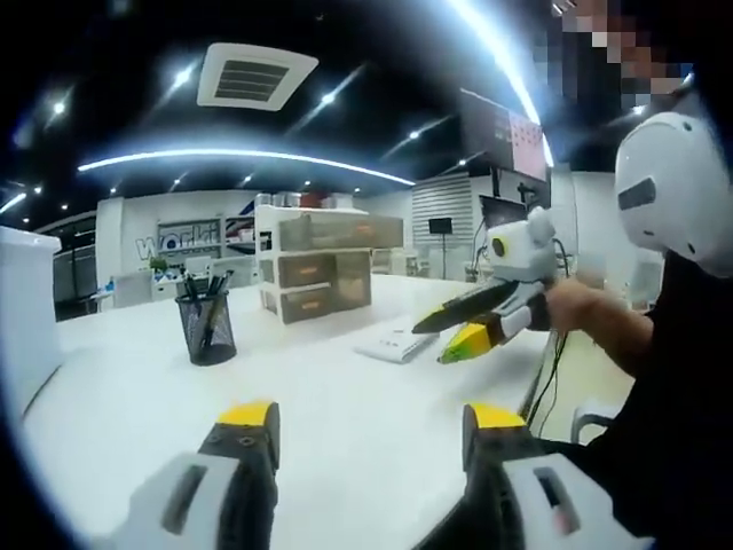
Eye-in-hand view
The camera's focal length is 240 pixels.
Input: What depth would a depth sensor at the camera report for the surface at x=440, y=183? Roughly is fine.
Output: 17 feet
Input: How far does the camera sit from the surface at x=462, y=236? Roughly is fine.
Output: 16 feet
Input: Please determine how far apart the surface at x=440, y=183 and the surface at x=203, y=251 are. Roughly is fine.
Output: 18 feet
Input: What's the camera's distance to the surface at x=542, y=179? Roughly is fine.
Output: 3 feet
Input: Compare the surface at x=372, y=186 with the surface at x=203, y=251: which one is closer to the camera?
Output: the surface at x=203, y=251
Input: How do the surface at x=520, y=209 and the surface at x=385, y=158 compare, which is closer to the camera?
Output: the surface at x=520, y=209
